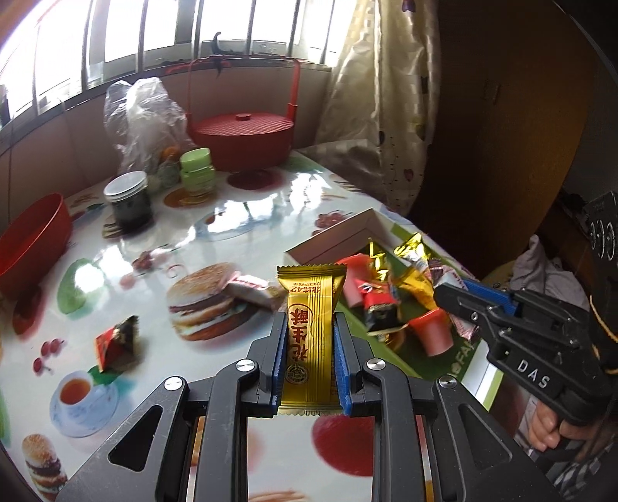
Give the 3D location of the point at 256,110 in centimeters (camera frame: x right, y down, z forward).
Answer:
(-13.8, -40.7, 54.5)

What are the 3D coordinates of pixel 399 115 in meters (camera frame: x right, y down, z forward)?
(0.273, -0.425, 0.568)

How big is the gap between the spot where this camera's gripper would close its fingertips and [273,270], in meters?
0.13

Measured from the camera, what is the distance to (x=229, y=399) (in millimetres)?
60

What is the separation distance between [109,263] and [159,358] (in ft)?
0.51

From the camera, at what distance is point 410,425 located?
4.9cm

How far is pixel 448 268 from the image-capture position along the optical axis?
15.5cm

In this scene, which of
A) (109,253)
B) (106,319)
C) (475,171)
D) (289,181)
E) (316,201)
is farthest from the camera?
(475,171)

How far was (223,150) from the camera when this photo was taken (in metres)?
0.38

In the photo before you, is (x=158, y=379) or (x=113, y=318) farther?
(x=113, y=318)

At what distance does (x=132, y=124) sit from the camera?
0.26m

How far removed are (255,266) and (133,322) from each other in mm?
144

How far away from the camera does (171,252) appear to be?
0.832 feet

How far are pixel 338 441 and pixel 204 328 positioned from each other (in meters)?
0.15

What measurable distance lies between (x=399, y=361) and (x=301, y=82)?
29.63 inches

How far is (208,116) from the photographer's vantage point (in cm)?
46.5

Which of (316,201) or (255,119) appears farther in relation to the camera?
(255,119)

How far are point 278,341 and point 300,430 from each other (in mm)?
111

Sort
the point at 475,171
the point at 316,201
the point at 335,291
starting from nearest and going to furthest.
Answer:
1. the point at 335,291
2. the point at 316,201
3. the point at 475,171

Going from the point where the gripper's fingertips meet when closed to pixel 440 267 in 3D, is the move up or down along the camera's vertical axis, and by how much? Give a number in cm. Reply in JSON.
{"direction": "up", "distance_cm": 2.9}

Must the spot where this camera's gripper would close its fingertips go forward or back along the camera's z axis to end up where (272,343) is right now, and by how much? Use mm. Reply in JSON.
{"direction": "back", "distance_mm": 38}

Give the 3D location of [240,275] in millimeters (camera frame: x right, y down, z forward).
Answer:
(-65, 15, 224)

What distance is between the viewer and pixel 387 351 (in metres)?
0.17

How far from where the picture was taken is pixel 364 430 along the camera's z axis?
15.1 cm

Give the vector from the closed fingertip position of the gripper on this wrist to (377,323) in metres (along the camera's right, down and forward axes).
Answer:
(0.056, 0.015, 0.045)

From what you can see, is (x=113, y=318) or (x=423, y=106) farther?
(x=423, y=106)

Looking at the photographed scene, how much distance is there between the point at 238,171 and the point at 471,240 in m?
0.92
